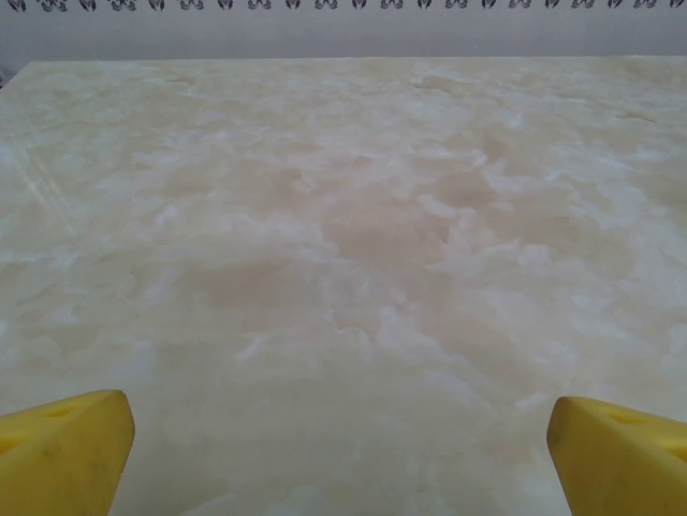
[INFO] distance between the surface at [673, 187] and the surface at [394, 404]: 238 mm
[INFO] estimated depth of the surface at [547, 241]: 232 mm
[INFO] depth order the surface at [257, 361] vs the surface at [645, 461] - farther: the surface at [257, 361]
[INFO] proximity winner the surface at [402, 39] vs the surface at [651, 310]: the surface at [651, 310]
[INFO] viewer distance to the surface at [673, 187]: 265 mm
